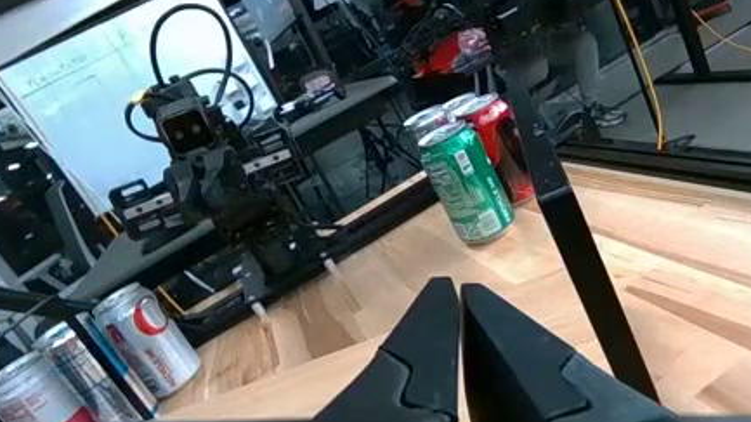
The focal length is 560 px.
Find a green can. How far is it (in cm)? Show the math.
Pixel: (453, 155)
Endpoints: (438, 127), (494, 238)
Apparent size = √((494 − 438)² + (238 − 127)²) = 124 px
Physical size ≈ 12.9 cm
Depth = focal length × physical size ÷ apparent size = 560 × 12.9 ÷ 124 = 58.3 cm
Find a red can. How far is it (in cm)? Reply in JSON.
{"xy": [484, 112], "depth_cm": 61.4}
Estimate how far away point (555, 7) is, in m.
2.536
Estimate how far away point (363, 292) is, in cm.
63.8
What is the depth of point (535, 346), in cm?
7.5
